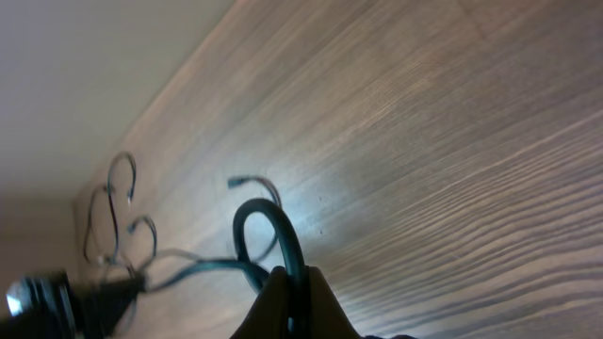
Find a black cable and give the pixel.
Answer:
(256, 211)

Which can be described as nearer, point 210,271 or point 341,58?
point 341,58

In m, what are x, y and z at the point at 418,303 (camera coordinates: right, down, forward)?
(0.142, 0.159, 0.357)

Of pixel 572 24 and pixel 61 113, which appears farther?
pixel 61 113

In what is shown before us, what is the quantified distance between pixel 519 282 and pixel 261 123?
1.348 feet

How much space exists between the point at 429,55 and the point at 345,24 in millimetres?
139

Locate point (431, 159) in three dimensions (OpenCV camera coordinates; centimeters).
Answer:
(16.0, -1.1, 36.4)

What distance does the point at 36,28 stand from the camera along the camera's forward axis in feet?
1.65

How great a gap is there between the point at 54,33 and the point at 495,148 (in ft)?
2.28

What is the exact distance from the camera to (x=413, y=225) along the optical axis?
369mm

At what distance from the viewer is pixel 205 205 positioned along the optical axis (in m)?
0.59

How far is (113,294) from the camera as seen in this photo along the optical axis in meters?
0.30

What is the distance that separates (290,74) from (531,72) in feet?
1.05

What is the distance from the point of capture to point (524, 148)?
1.028 ft

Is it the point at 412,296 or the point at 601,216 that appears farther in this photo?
the point at 412,296

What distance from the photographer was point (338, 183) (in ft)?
1.42

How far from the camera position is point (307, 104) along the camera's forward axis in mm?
475

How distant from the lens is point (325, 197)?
0.44 metres
